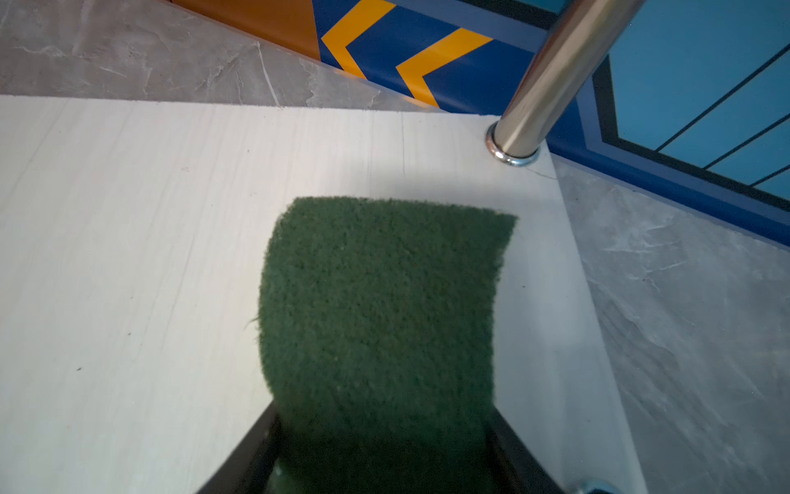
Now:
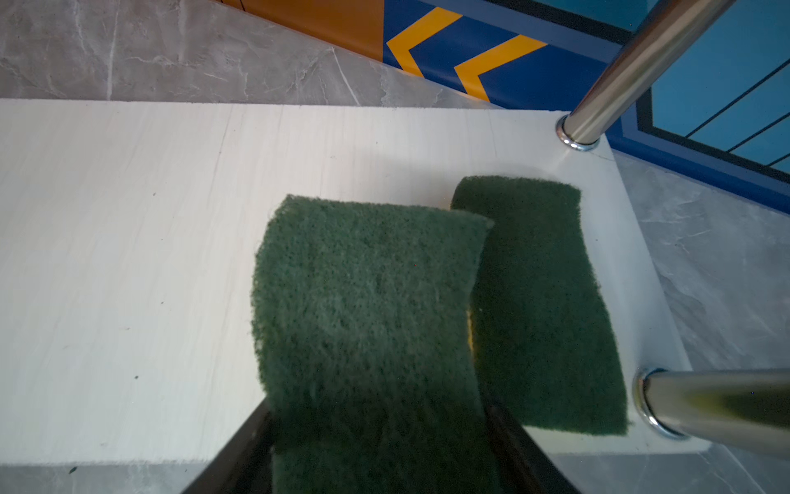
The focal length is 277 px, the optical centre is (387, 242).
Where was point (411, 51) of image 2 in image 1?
[348, 47]
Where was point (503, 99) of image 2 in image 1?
[453, 104]
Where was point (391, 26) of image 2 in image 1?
[322, 18]
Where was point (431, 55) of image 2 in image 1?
[370, 53]
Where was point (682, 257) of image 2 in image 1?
[651, 295]
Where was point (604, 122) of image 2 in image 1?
[538, 131]
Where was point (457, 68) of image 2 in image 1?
[399, 68]
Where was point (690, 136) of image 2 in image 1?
[661, 150]
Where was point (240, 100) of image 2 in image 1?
[136, 99]
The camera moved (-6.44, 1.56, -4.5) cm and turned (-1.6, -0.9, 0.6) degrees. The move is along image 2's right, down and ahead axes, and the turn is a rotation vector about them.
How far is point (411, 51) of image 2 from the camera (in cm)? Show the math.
In image 1: (348, 47)
Lens distortion: small, but non-square pixels can throw off triangulation
Depth by eye ≈ 32.1 cm
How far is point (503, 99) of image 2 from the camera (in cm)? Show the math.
In image 1: (453, 104)
Lens distortion: small, but non-square pixels can throw off triangulation
Depth by eye ≈ 31.8 cm
